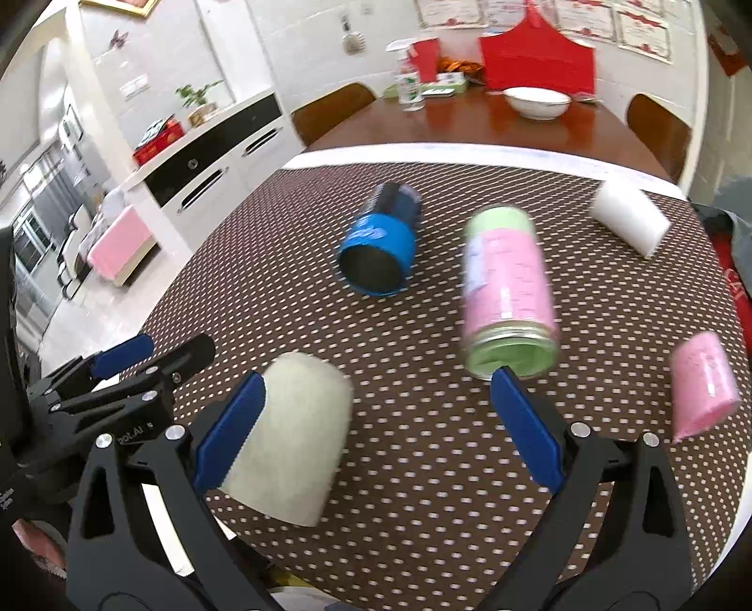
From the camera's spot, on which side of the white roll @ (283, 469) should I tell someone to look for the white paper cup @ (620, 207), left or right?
right
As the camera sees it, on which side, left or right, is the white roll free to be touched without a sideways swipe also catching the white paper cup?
left
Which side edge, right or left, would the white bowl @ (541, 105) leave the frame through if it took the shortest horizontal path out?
right
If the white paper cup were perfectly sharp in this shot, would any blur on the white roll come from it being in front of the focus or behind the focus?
in front of the focus
